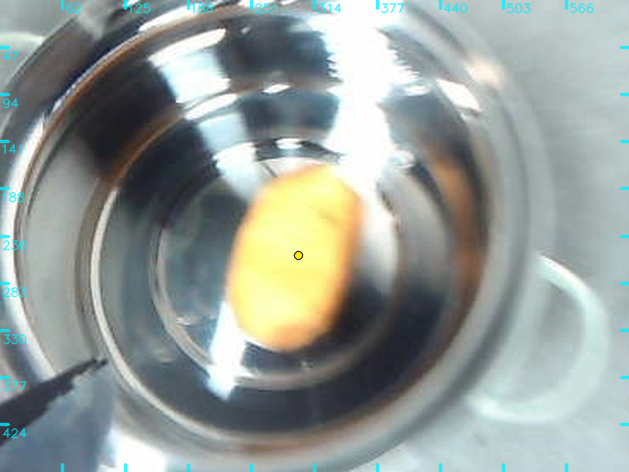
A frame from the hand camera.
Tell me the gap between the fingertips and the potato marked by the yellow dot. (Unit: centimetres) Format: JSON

{"value_cm": 21.0}

